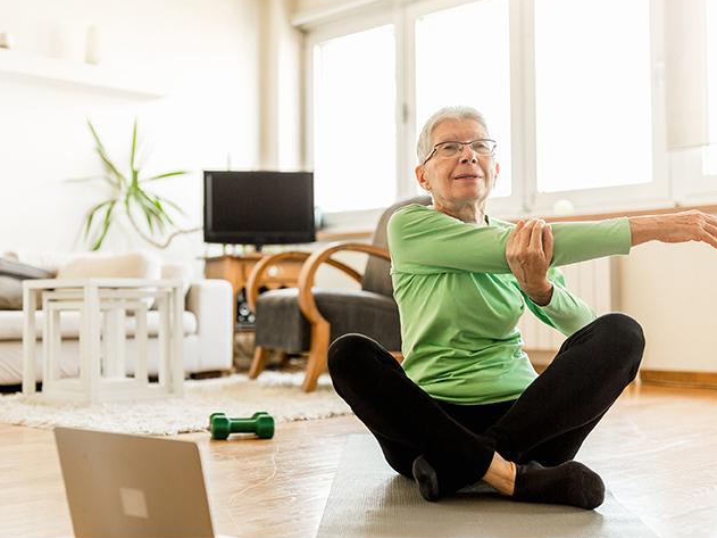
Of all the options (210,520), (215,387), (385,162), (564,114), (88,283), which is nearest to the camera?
(210,520)

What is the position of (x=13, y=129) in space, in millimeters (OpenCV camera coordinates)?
(-1886, -763, 5335)

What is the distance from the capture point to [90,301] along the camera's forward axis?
356 centimetres

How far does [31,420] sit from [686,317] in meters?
2.93

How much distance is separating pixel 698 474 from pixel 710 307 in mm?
2417

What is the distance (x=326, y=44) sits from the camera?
6.56 m

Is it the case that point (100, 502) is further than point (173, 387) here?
No

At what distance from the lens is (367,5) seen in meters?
6.12

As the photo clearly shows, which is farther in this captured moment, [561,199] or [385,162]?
[385,162]

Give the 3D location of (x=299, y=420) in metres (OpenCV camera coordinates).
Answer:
(-0.19, 0.50, 3.23)

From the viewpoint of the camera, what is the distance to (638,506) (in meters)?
1.84

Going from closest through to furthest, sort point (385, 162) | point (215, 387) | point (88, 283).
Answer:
1. point (88, 283)
2. point (215, 387)
3. point (385, 162)

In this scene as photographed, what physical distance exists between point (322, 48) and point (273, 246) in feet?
4.73

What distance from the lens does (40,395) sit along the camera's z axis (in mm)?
3774

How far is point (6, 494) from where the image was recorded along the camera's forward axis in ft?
6.45

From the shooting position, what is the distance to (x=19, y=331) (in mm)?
4238

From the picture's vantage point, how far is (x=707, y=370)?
4455mm

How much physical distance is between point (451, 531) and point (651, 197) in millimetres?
3518

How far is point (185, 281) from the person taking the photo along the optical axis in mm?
4725

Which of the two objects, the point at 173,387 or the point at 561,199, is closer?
the point at 173,387

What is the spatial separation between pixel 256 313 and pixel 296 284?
1.04 metres

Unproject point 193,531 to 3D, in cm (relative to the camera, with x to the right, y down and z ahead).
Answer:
(-18, 29, 109)

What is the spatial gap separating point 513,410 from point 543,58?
3723 mm
